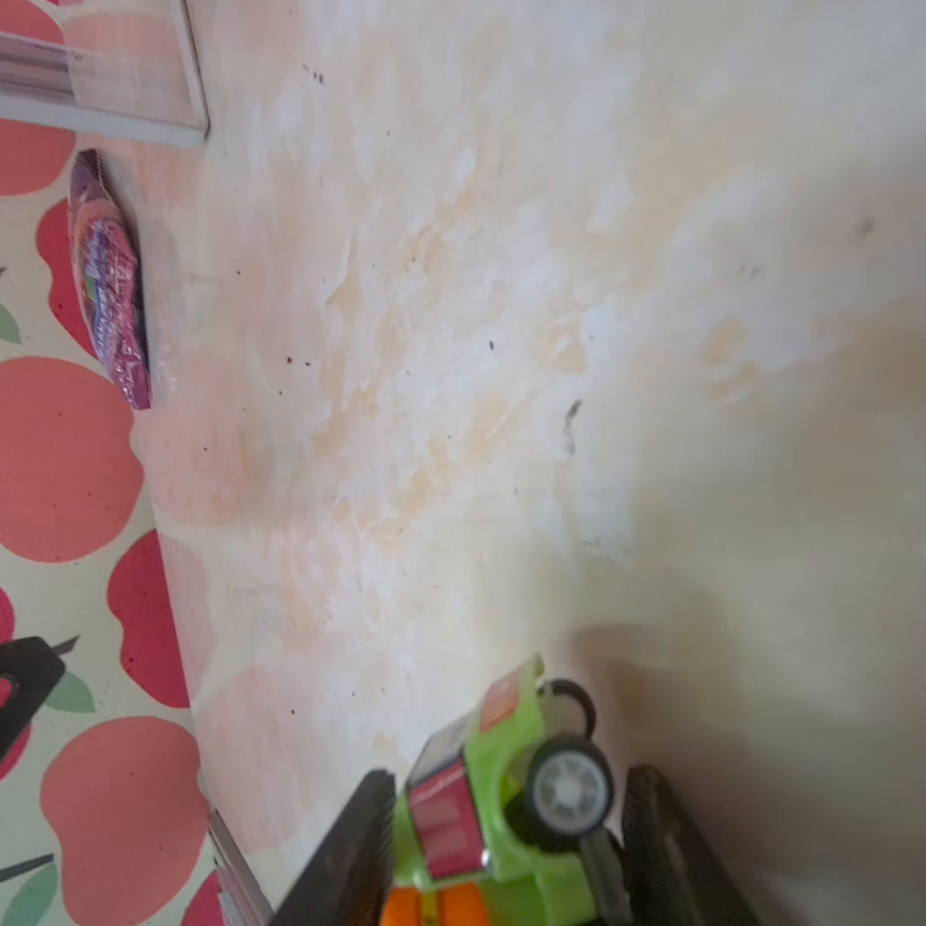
estimated depth of the green toy car at (499, 811): 7.8 centimeters
